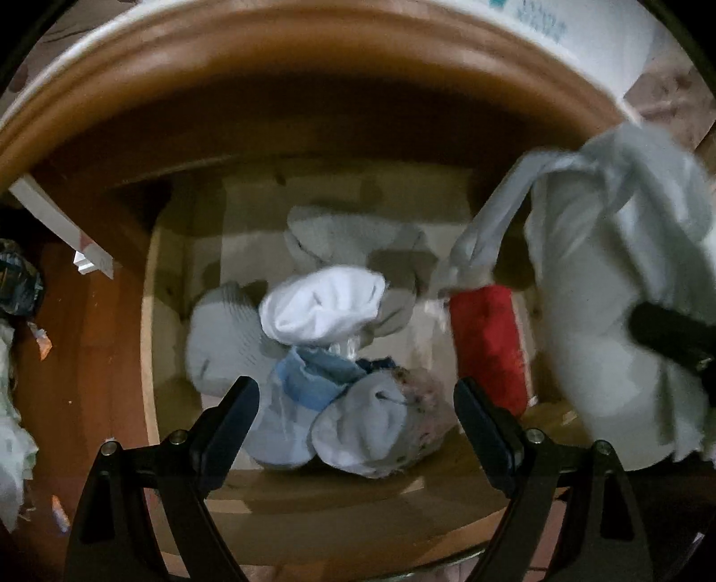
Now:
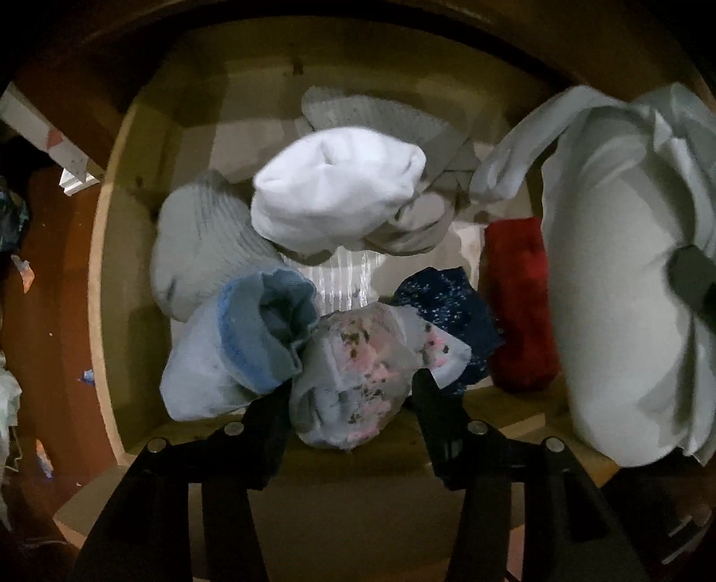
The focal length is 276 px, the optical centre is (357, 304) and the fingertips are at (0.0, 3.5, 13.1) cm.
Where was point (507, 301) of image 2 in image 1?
[470, 360]
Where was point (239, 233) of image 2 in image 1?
[252, 332]
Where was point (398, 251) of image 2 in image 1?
[375, 334]
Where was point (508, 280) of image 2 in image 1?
[469, 342]
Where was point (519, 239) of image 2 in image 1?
[476, 306]
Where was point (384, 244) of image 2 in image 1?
[363, 331]
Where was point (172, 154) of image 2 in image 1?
[189, 264]
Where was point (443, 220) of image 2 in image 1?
[407, 306]
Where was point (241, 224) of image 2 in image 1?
[254, 325]
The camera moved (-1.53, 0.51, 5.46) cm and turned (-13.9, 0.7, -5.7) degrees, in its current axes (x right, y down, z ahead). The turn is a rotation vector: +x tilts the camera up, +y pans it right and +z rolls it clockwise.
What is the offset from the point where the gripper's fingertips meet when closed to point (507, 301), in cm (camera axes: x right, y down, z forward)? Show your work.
In image 1: (470, 360)
Lens distortion: too large to triangulate
Depth by eye ~ 18.2 cm
Right of the camera ~ 11.1 cm
Down from the camera ~ -0.2 cm
From the fingertips = (right, down, depth) - fingertips = (11.1, -0.2, 18.2) - (0.0, 3.5, 13.1) = (11.1, -3.7, 5.1) cm
Would closing now pinch that exact spot? no
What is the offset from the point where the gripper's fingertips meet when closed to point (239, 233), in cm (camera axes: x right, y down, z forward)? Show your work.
In image 1: (252, 332)
Lens distortion: too large to triangulate
Depth by eye ~ 13.6 cm
Right of the camera ~ -6.4 cm
Down from the camera ~ -3.8 cm
From the fingertips = (right, down, depth) - fingertips = (-6.4, -3.8, 13.6) - (0.0, 3.5, 13.1) = (-6.4, -7.3, 0.5) cm
Would closing now pinch that exact spot? no
